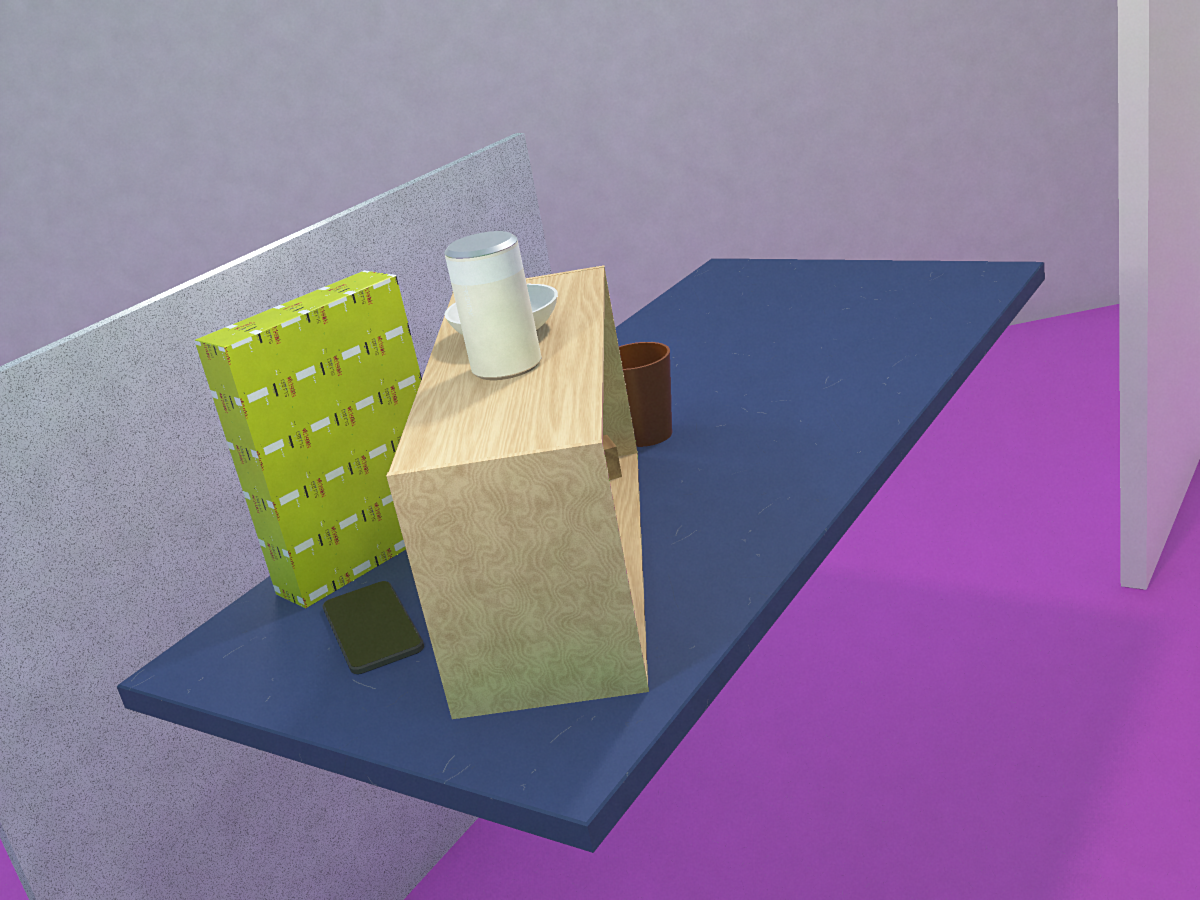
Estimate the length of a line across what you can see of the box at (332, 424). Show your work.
Physical size ≈ 29.9 cm
Opposite edges: (292, 300), (378, 565)
Size in the image = sqrt((378 - 292)^2 + (565 - 300)^2) = 279 px
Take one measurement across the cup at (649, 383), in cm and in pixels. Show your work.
Physical size ≈ 12.6 cm
Opposite edges: (643, 342), (659, 442)
Size in the image = sqrt((659 - 643)^2 + (442 - 342)^2) = 101 px
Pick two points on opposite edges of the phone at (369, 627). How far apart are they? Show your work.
Physical size ≈ 7.0 cm
Opposite edges: (338, 641), (405, 612)
Size in the image = sqrt((405 - 338)^2 + (641 - 612)^2) = 73 px
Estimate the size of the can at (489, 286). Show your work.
Physical size ≈ 13.2 cm
Opposite edges: (478, 233), (508, 378)
Size in the image = sqrt((508 - 478)^2 + (378 - 233)^2) = 148 px
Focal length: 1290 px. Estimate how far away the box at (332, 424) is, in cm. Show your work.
Distance from the camera = focal length * physical size / size in the image = 1290 * 29.9 / 279 = 138.2 cm
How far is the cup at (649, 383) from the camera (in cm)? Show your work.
Distance from the camera = focal length * physical size / size in the image = 1290 * 12.6 / 101 = 160.9 cm
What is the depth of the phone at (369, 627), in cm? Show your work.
Distance from the camera = focal length * physical size / size in the image = 1290 * 7.0 / 73 = 123.7 cm
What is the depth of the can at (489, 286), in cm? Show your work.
Distance from the camera = focal length * physical size / size in the image = 1290 * 13.2 / 148 = 115.1 cm
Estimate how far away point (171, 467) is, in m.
1.727
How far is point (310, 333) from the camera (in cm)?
128.5
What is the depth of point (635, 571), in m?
1.282
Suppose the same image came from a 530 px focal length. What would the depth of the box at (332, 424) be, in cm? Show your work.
Distance from the camera = focal length * physical size / size in the image = 530 * 29.9 / 279 = 56.8 cm
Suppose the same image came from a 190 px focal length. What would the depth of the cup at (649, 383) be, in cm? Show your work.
Distance from the camera = focal length * physical size / size in the image = 190 * 12.6 / 101 = 23.7 cm
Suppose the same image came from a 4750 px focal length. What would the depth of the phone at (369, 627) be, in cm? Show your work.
Distance from the camera = focal length * physical size / size in the image = 4750 * 7.0 / 73 = 455.5 cm
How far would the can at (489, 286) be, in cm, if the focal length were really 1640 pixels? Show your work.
Distance from the camera = focal length * physical size / size in the image = 1640 * 13.2 / 148 = 146.3 cm
